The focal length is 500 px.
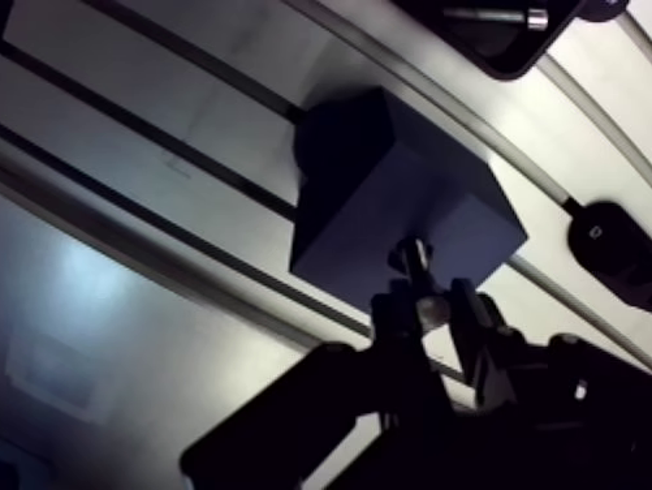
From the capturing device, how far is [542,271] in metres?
0.300

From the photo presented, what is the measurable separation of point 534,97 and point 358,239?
0.125 meters

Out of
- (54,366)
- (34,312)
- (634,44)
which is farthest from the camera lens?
(54,366)

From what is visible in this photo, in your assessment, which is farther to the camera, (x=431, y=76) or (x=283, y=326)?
(x=283, y=326)

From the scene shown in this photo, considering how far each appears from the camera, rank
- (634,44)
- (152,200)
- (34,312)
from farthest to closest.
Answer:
(34,312), (152,200), (634,44)

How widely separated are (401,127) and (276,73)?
74 millimetres

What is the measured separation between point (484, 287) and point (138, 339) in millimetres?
235

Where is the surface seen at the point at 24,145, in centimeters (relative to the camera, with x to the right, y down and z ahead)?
(-18.3, -6.0, 25.9)

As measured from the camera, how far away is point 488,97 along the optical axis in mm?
237

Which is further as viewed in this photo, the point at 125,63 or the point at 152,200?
the point at 152,200

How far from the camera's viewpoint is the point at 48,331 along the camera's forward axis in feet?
1.069

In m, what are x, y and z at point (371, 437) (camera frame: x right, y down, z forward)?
(0.037, 0.159, 0.392)

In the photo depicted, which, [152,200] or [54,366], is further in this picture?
[54,366]

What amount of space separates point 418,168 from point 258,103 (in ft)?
0.325

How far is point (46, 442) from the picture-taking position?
42.1 centimetres

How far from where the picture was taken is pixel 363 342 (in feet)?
1.108

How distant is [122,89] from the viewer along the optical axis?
0.779 feet

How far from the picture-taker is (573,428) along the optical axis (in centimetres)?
8.5

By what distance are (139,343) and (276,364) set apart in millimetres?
97

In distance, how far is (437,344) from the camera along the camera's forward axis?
1.112ft

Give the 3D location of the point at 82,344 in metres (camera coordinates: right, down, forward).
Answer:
(-0.179, 0.072, 0.331)

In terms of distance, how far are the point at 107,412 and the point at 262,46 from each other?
324mm

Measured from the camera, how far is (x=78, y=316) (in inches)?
12.38
